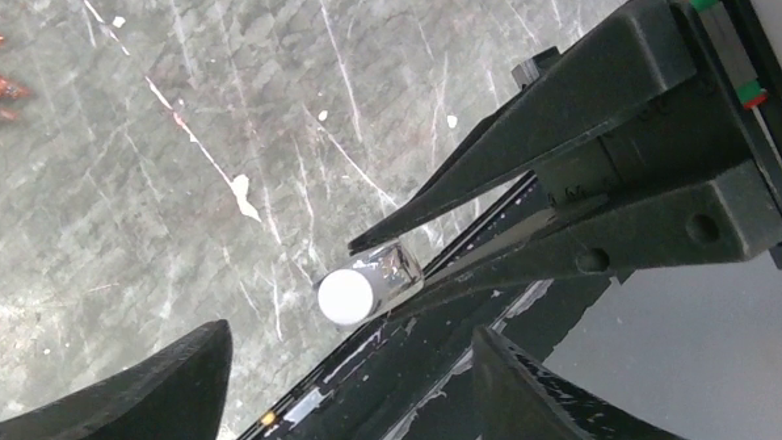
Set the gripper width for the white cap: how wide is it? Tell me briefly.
Looks like 1.5cm.
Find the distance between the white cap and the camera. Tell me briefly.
I'd say 15.5cm.
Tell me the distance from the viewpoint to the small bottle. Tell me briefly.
About 16.9cm from the camera.
